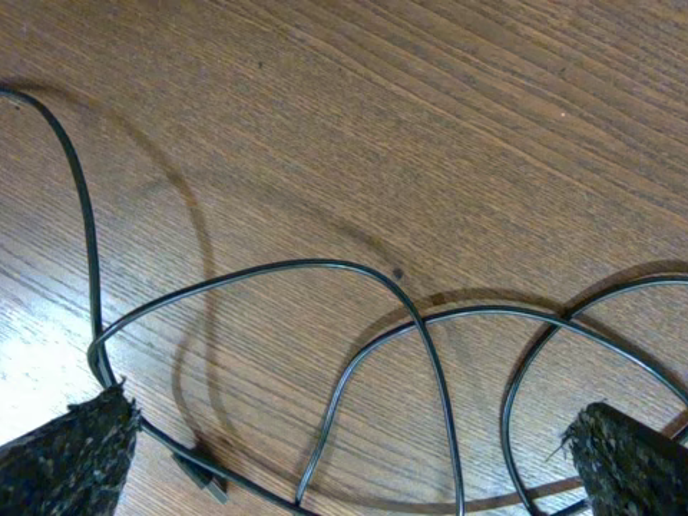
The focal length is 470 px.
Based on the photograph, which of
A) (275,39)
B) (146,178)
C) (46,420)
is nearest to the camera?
(275,39)

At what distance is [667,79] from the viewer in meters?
0.172

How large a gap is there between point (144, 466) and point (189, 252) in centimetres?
11.6

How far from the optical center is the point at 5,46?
0.751ft

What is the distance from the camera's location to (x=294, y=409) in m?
0.221

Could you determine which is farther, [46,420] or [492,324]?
[46,420]

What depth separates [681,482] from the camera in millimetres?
67

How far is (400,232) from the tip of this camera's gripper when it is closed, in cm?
11.6

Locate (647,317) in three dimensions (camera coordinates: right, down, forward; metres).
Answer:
(0.124, 0.024, 0.183)

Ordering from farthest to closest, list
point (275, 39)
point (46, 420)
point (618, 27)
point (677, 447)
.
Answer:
1. point (46, 420)
2. point (275, 39)
3. point (618, 27)
4. point (677, 447)

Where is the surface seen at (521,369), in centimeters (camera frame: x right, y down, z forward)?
(7.6, 4.8, 19.5)

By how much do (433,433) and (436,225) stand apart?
3.69 inches

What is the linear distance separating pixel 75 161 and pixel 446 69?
0.178 meters

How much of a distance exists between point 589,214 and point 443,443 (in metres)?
0.118

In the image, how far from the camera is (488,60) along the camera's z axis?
18.5 centimetres

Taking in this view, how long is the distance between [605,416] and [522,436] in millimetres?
125

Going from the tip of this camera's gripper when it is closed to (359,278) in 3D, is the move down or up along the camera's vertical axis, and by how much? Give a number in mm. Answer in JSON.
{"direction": "up", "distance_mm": 25}

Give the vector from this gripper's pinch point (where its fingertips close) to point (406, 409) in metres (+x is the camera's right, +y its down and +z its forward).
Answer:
(0.025, 0.035, 0.114)

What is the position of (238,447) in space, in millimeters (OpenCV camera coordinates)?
(-51, 93, 230)

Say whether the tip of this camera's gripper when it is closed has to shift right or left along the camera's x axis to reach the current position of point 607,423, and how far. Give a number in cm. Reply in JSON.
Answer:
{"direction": "right", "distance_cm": 4.7}

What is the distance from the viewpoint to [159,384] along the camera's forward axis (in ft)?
0.770

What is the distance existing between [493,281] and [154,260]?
6.20 inches

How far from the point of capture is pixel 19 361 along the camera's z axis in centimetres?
25.0

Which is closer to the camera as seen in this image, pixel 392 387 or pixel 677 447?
pixel 677 447

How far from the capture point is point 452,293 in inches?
7.82

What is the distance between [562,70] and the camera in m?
0.179
